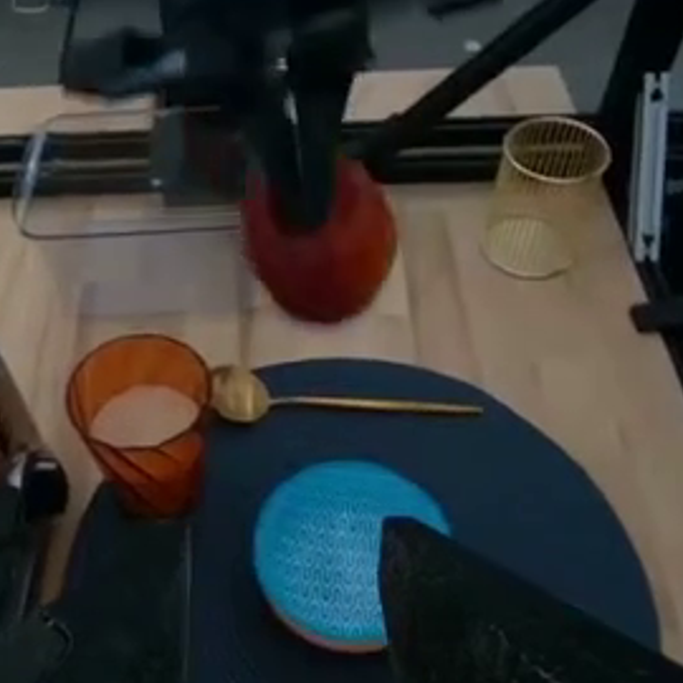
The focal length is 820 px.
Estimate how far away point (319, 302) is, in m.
0.393
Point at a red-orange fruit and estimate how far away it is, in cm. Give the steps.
Pixel: (325, 244)
Opposite edges: (246, 255), (396, 231)
Size in pixels = √((396 − 246)² + (255 − 231)²) = 152 px
True size ≈ 7.3 cm
Distance = focal length × true size ÷ size in pixels = 820 × 7.3 ÷ 152 = 39.4 cm
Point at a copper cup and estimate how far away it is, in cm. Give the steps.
Pixel: (145, 423)
Opposite edges: (126, 509), (143, 335)
Size in pixels = √((143 − 126)² + (509 − 335)²) = 175 px
True size ≈ 11.6 cm
Distance = focal length × true size ÷ size in pixels = 820 × 11.6 ÷ 175 = 54.4 cm
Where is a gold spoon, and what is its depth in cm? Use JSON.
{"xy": [345, 400], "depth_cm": 62.6}
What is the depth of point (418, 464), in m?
0.594
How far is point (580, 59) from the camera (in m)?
2.079
